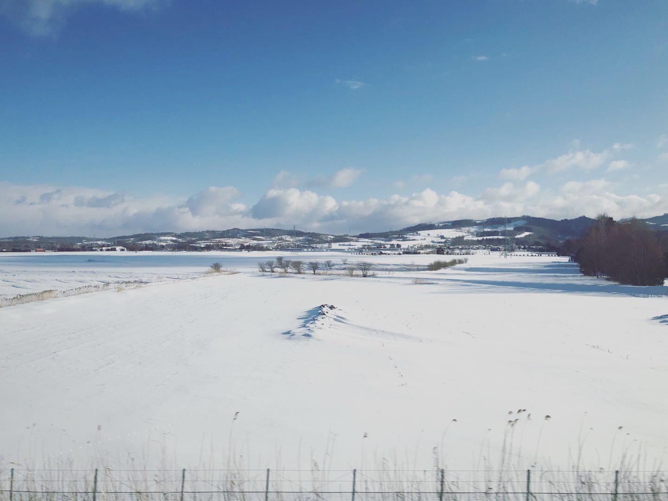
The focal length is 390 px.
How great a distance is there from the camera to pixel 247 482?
5.81m

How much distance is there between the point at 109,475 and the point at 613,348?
53.4 feet

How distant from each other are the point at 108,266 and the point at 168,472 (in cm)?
7953

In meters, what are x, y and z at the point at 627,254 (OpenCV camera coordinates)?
(34.95, 0.47, 46.66)

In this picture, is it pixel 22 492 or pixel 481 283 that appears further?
pixel 481 283

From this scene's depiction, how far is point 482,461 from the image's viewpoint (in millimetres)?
6496

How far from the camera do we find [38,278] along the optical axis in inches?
1922

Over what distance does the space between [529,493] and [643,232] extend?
54879 mm

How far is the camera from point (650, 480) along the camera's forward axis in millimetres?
5676

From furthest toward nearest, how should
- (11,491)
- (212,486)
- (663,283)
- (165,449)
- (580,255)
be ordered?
(580,255)
(663,283)
(165,449)
(212,486)
(11,491)

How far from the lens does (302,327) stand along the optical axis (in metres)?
18.3

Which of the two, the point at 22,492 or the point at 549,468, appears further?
the point at 549,468

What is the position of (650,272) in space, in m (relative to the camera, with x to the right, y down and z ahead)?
(36.12, 2.46, 44.69)

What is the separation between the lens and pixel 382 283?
4975 centimetres

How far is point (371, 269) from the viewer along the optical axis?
72.6 metres

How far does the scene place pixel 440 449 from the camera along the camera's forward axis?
6914 millimetres

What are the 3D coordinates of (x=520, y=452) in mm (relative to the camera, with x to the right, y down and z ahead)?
(3208, 3488, 6746)

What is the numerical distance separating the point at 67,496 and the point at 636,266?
5603 centimetres

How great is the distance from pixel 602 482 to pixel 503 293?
32.6 m

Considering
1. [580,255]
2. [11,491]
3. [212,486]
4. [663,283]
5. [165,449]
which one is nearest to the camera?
[11,491]

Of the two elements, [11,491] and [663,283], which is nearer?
[11,491]

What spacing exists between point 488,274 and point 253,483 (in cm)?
6324

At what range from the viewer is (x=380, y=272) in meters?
69.4
